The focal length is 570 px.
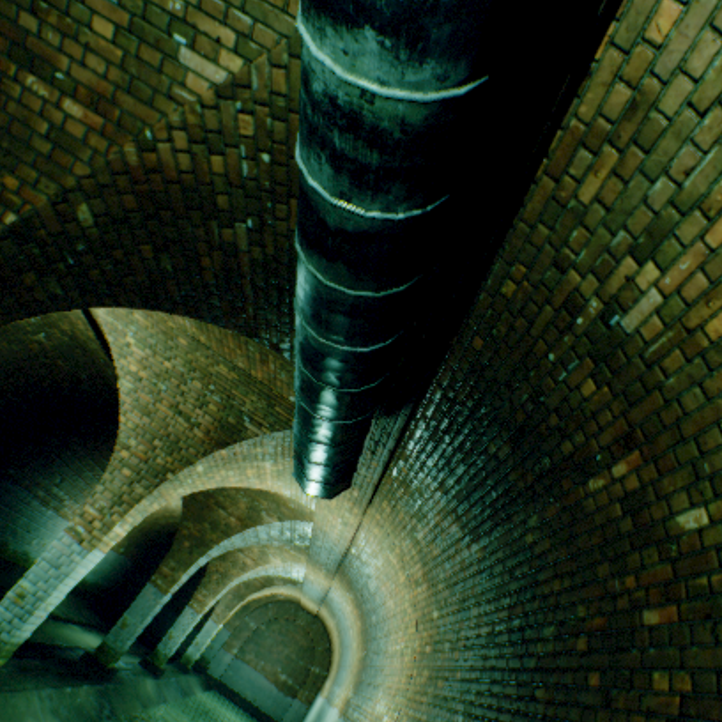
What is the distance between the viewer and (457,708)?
495cm

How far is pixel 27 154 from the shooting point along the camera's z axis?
140 inches

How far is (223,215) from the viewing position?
12.9ft

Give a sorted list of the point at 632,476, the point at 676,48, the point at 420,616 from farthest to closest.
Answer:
1. the point at 420,616
2. the point at 632,476
3. the point at 676,48

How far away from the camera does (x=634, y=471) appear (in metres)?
2.76

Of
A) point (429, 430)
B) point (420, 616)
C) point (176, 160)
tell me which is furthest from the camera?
point (420, 616)

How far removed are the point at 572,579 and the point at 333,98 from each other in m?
3.02

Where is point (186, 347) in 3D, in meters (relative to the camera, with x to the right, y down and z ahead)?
(-2.15, -0.14, 7.35)

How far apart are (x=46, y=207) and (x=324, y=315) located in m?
1.95

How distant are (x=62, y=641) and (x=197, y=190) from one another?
50.8 ft

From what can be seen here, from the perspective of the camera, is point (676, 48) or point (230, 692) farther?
point (230, 692)

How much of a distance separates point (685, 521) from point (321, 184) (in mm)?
2112

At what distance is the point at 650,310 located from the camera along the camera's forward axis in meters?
2.48

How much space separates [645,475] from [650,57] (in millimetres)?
1821

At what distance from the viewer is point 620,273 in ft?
8.43

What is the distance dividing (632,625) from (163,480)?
6.61m

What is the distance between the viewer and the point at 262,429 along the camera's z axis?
740 cm

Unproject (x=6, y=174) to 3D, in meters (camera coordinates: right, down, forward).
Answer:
(-2.05, -1.08, 3.58)

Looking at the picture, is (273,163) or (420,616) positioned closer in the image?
(273,163)

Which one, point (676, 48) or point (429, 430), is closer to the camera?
point (676, 48)

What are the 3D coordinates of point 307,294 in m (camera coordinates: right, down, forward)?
(-0.25, -0.31, 2.82)

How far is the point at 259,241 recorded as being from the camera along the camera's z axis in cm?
415

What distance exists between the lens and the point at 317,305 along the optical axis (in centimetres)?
280
